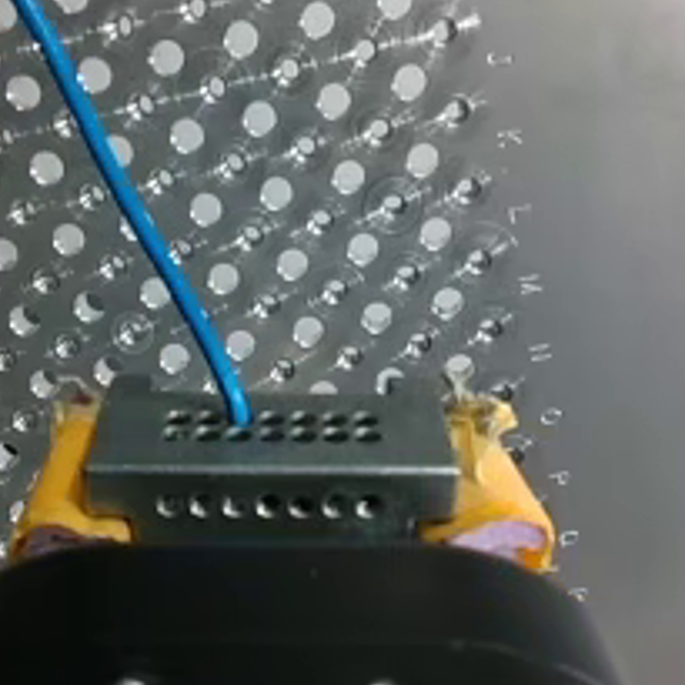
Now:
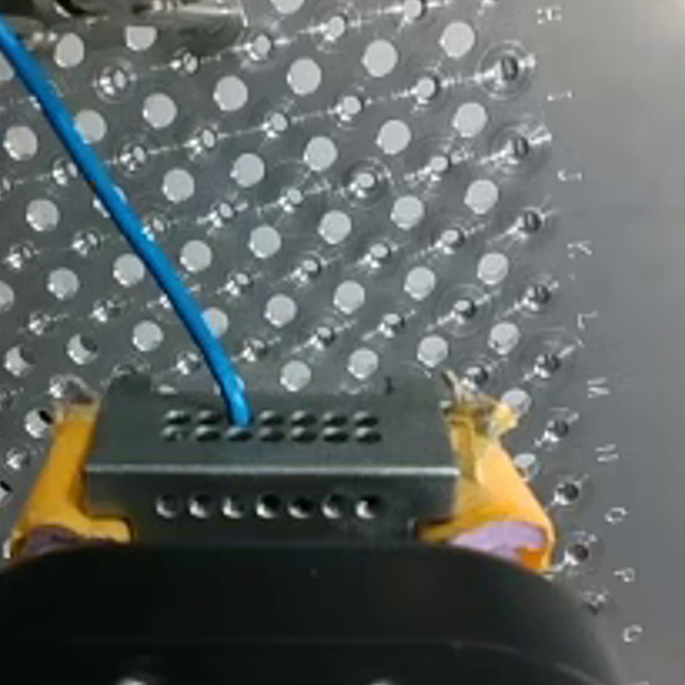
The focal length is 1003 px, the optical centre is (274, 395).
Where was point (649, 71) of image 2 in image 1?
out of view
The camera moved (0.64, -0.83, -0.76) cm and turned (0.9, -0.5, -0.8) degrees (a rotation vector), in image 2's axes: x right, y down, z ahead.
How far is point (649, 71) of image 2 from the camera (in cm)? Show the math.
Match in image 1: out of view, so can't triangulate
Estimated depth ≈ 28.1 cm
